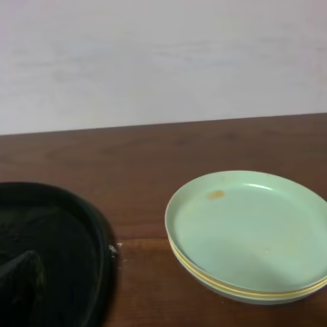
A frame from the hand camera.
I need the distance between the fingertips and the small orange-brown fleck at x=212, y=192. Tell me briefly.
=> About 28.9 cm.
